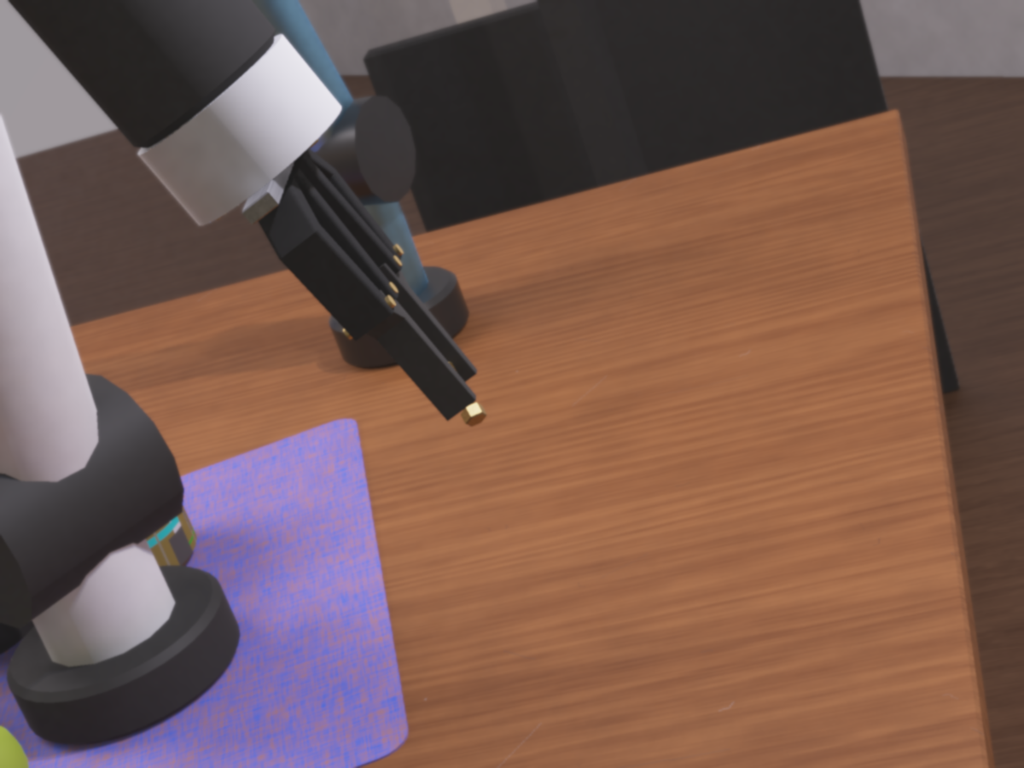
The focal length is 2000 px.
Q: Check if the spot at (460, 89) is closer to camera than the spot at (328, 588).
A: No.
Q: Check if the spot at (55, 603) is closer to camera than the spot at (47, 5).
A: No.
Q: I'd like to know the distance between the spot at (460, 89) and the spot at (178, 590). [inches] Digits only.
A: 63.4
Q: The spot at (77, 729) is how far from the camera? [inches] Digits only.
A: 41.1
